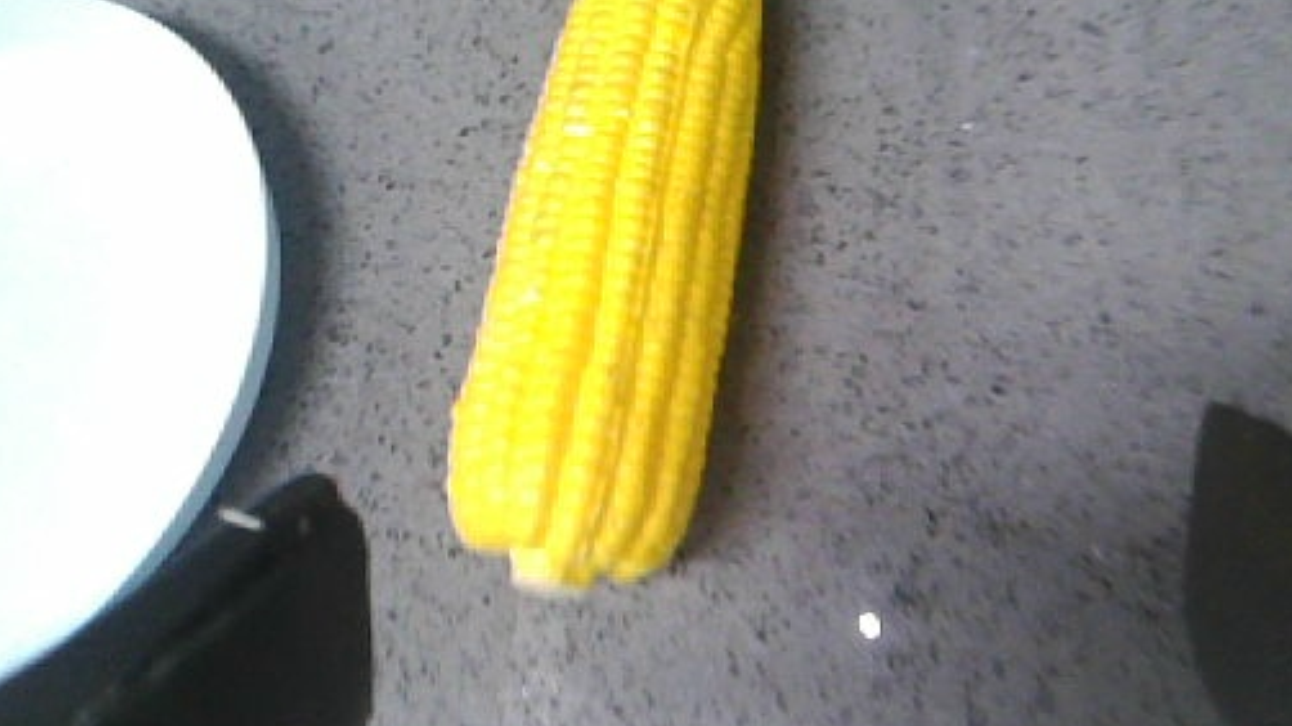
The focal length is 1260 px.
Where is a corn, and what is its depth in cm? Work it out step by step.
Location: (582, 408)
Opposite edges: (515, 178), (739, 215)
Size in the image = sqrt((739 - 515)^2 + (215 - 178)^2) = 227 px
Real size: about 4.7 cm
Depth = focal length * real size / size in the image = 1260 * 4.7 / 227 = 26.1 cm
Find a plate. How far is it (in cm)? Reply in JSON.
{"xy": [109, 207], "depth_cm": 33.2}
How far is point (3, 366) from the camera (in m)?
0.32
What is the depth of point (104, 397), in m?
0.31
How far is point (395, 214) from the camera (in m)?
0.32
